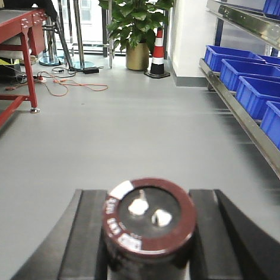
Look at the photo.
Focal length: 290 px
the capacitor near <149, 215> → the shelf near <254, 25> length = 1.90m
closer: the shelf near <254, 25> or the surface at <169, 125> = The shelf near <254, 25>
dist the surface at <61, 159> to the surface at <180, 26> = 1.75m
which nearer the capacitor near <149, 215> vs the surface at <61, 159> = The capacitor near <149, 215>
foreground pick, the surface at <235, 165> vs the surface at <276, 140> = The surface at <276, 140>
the surface at <139, 222> depth estimate = 0.09m
depth reading for the surface at <180, 26> = 2.81m
